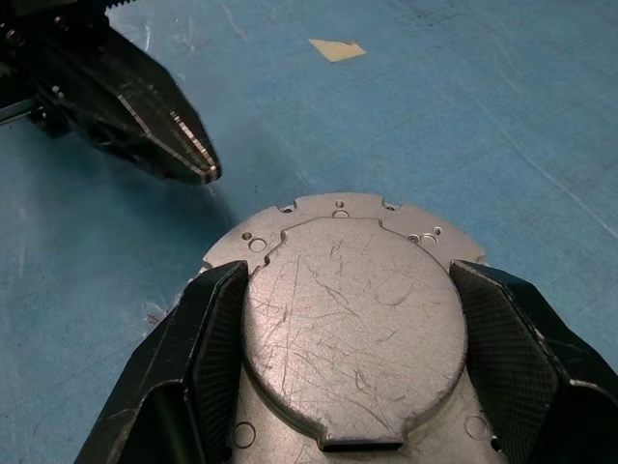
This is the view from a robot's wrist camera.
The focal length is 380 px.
Between the surface at x=67, y=244 and the round grey-silver lid located at x=352, y=325, which is further from where the shot was taken?
Options: the round grey-silver lid located at x=352, y=325 | the surface at x=67, y=244
the surface at x=67, y=244
Which is further off, the surface at x=155, y=30 or the surface at x=465, y=326?
Options: the surface at x=155, y=30 | the surface at x=465, y=326
the surface at x=155, y=30
What's the camera depth reading for the surface at x=36, y=122?
Options: 136 millimetres | 588 millimetres | 282 millimetres
136 millimetres
Are the camera and the surface at x=139, y=235 separated by more than 210 millimetres?
Options: No | Yes
No
For this image, determine the depth of the surface at x=381, y=281.
Options: 158 millimetres | 460 millimetres | 93 millimetres | 269 millimetres
93 millimetres
What distance separates the surface at x=140, y=140 from the camera?
Options: 294 millimetres | 177 millimetres | 106 millimetres
106 millimetres
Give the 3D distance separating the surface at x=36, y=122 and the round grey-silver lid located at x=352, y=325.
Options: 134 millimetres | 38 millimetres | 20 millimetres | 71 millimetres
134 millimetres
